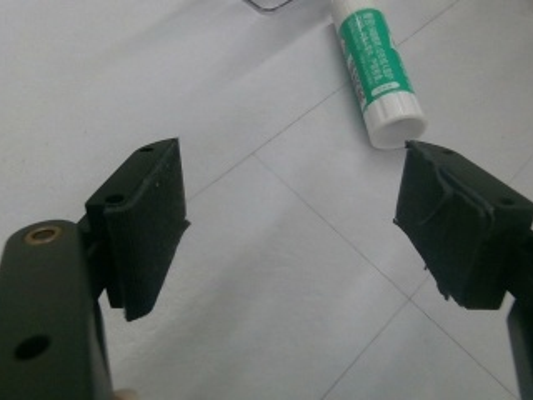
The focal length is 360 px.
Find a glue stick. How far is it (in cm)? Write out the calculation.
Location: (373, 70)
Endpoints: (350, 79), (402, 63)
Apparent size = sqrt((402 - 350)^2 + (79 - 63)^2) = 54 px
True size: about 2.5 cm
Distance from the camera = focal length * true size / apparent size = 360 * 2.5 / 54 = 16.7 cm
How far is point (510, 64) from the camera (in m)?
0.203
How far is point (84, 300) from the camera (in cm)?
6.0
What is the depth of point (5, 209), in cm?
15.6
